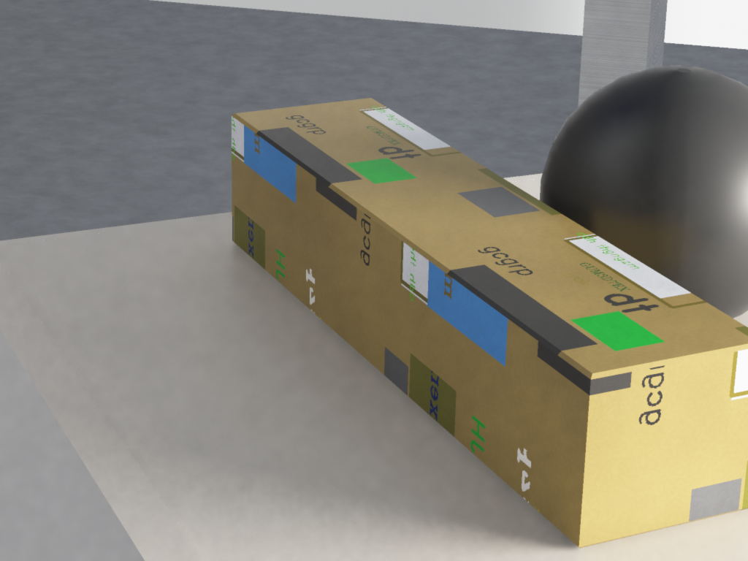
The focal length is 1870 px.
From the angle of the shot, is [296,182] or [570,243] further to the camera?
[296,182]

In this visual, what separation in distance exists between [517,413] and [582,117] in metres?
0.10

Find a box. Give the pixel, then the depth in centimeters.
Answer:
(500, 318), 38.8 centimeters

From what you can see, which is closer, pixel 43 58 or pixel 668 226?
pixel 668 226

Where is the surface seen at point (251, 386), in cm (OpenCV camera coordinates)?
(-2.9, 2.5, 44.0)

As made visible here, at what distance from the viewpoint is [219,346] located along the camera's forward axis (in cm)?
46.2

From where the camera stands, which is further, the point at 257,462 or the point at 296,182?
the point at 296,182

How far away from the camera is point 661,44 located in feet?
13.33

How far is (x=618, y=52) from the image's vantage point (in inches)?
148.46

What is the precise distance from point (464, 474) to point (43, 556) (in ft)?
0.38

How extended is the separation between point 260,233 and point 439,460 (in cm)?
12.1

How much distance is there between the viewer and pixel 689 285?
1.457 feet

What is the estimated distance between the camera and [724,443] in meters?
0.38

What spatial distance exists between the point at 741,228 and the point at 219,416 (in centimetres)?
13.0

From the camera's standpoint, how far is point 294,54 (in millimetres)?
4942

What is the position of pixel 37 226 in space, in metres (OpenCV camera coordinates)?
(-0.665, -0.108, 3.693)

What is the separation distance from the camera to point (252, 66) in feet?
15.81

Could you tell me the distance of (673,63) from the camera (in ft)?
16.19
